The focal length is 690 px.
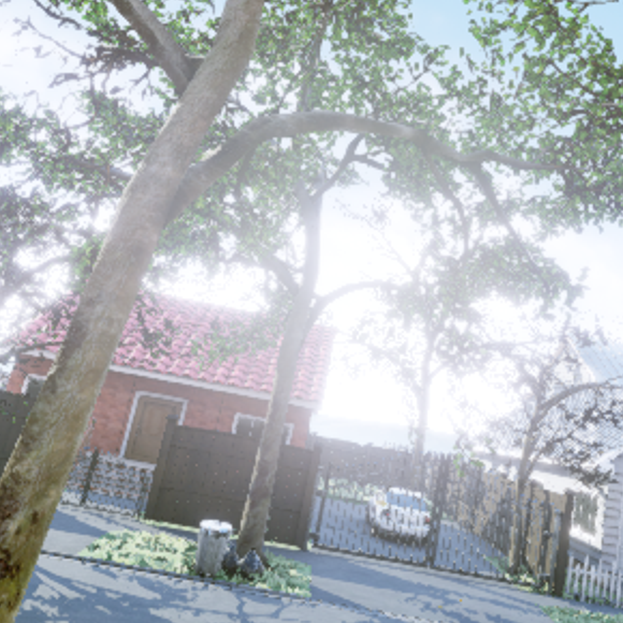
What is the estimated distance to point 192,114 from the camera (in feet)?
22.1

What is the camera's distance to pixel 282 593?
537 inches

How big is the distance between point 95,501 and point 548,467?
1570cm

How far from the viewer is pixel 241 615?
38.7 feet

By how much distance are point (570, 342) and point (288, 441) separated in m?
16.3

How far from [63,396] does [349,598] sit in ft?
32.6

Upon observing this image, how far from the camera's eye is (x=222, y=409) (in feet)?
78.2

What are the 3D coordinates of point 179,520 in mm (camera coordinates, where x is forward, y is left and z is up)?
(17875, 3160, -5157)

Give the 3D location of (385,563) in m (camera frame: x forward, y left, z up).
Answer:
(17.87, -2.01, -6.40)

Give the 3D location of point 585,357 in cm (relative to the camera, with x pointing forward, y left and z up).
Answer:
(3075, -1276, -207)

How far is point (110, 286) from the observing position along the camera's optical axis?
6.25 metres

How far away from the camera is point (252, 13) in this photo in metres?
7.21

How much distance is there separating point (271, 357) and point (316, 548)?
28.7 feet

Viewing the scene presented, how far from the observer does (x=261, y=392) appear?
917 inches

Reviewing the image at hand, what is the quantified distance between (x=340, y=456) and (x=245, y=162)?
33430mm

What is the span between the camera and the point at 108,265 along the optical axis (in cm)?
629

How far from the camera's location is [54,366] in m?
6.12
